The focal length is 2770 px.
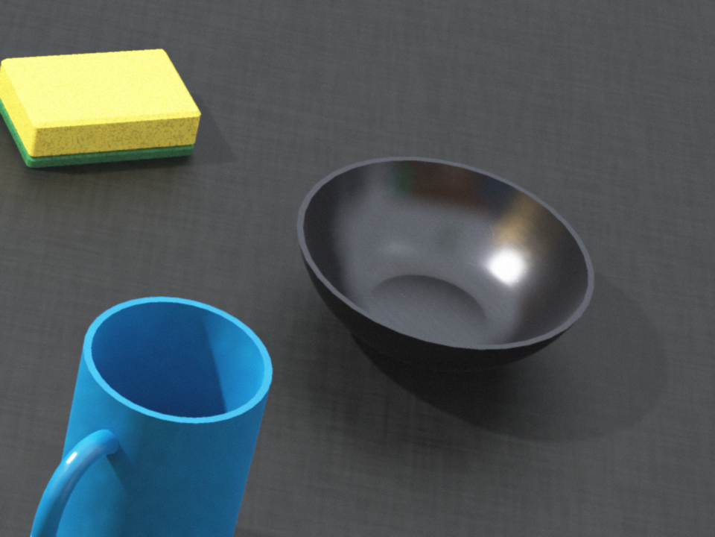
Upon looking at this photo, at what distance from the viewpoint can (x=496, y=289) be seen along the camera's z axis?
4.430ft

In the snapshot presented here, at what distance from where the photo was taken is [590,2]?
5.228ft

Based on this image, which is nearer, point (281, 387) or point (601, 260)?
point (281, 387)

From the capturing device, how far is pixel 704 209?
145.3 cm

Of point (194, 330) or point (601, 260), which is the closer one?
point (194, 330)

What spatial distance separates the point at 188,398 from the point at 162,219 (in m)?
0.215

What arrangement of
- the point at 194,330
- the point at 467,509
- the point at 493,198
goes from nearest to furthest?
the point at 194,330 < the point at 467,509 < the point at 493,198

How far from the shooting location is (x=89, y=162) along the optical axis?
1.372 meters

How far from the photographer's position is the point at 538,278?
134.3 cm

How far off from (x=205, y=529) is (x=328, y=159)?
351mm

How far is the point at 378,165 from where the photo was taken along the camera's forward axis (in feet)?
4.427

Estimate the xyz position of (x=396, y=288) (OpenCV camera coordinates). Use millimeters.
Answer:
(19, 10, 1340)

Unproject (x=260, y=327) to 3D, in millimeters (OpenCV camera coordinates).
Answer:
(-46, 28, 1301)

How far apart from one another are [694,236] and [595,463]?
0.201m

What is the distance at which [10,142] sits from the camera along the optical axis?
137.4 cm

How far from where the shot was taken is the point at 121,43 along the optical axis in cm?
146.2

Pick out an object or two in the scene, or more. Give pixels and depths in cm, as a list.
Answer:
- bowl (442,262): 136.0 cm

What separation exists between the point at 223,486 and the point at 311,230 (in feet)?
0.791
